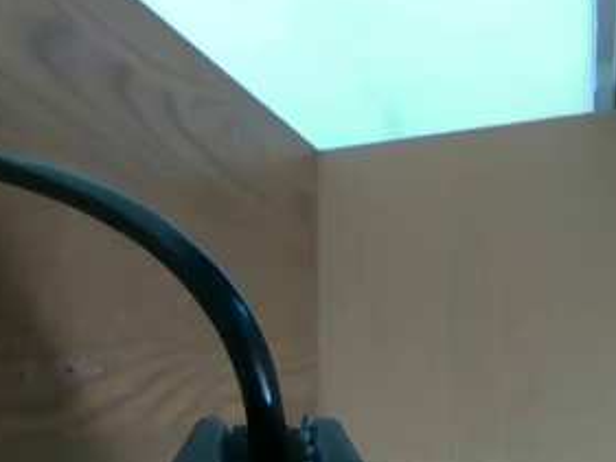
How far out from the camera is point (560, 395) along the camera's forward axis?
82.9cm

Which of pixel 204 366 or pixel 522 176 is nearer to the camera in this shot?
pixel 204 366

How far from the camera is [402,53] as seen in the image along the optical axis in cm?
71.3

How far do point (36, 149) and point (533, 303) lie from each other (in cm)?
61.1

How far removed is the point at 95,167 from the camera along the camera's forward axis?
0.525 meters

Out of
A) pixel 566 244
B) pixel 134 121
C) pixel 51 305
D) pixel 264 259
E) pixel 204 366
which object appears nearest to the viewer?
pixel 51 305

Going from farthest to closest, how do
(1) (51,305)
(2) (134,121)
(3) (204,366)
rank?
(3) (204,366)
(2) (134,121)
(1) (51,305)

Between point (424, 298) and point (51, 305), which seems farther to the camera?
point (424, 298)

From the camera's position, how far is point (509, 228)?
34.78 inches

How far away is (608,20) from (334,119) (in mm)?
337

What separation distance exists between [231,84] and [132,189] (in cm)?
23.0

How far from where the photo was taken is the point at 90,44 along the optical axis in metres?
0.526

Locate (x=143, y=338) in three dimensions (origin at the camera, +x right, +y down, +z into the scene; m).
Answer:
(-0.133, 0.086, 0.571)

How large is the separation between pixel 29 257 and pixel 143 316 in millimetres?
138

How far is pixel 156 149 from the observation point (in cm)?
60.6

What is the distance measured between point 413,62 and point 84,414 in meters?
0.470

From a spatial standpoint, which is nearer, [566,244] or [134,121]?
[134,121]

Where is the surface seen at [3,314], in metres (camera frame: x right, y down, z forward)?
(-0.187, 0.051, 0.428)

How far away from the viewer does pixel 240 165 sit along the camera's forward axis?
2.501 feet

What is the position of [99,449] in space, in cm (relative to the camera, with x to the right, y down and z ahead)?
(-15.0, 15.7, 50.8)

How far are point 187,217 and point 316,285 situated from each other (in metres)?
0.347

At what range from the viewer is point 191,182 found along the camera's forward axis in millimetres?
661

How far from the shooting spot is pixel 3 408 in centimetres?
42.4
